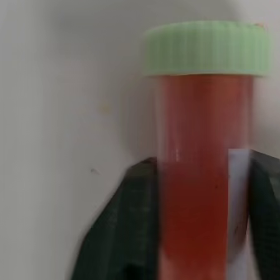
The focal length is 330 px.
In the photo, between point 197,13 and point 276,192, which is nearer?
point 276,192

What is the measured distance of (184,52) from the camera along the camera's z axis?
7.4cm

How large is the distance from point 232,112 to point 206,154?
0.040 feet

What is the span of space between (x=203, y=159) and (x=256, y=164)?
1.5cm

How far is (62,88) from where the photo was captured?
11.4 cm

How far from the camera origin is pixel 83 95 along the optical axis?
4.43 inches

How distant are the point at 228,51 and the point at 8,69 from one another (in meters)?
0.080

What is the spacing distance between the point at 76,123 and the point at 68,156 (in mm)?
12

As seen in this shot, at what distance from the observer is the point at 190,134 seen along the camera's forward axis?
0.080 m

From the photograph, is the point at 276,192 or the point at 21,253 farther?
the point at 21,253

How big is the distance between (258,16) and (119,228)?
76 mm

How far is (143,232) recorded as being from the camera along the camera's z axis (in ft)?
0.217

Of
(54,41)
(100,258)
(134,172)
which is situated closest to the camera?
(100,258)

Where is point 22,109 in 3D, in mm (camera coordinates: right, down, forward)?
(-41, -11, 119)

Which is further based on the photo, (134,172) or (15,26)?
(15,26)

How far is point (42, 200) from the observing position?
0.120 metres

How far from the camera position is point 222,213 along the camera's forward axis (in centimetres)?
8.2

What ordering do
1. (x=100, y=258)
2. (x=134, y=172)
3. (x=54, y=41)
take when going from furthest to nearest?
1. (x=54, y=41)
2. (x=134, y=172)
3. (x=100, y=258)

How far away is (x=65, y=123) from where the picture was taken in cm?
11.5

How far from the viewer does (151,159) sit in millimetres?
95

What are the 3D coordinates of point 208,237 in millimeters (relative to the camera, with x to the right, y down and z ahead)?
(18, 25, 83)

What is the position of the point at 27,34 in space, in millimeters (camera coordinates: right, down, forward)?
(-38, -36, 115)
